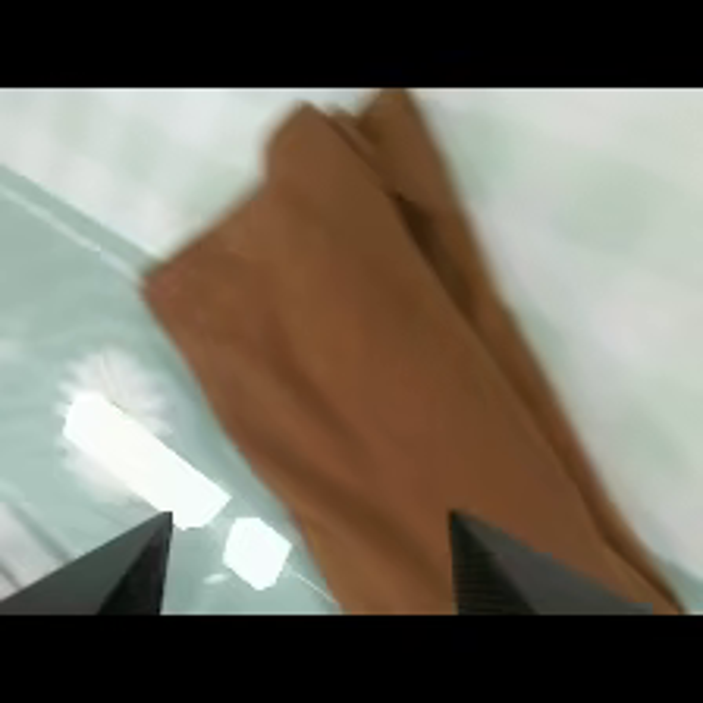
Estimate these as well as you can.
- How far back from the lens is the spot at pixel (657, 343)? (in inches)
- Approx. 13.0 in.
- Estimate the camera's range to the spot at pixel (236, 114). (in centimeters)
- Approx. 44.7 cm.
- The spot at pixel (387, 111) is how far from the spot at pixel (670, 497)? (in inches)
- Approx. 9.5 in.
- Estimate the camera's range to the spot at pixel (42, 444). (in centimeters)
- Approx. 61.0 cm.
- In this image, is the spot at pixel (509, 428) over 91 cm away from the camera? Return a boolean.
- False
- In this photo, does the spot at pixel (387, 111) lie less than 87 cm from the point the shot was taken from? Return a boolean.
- True
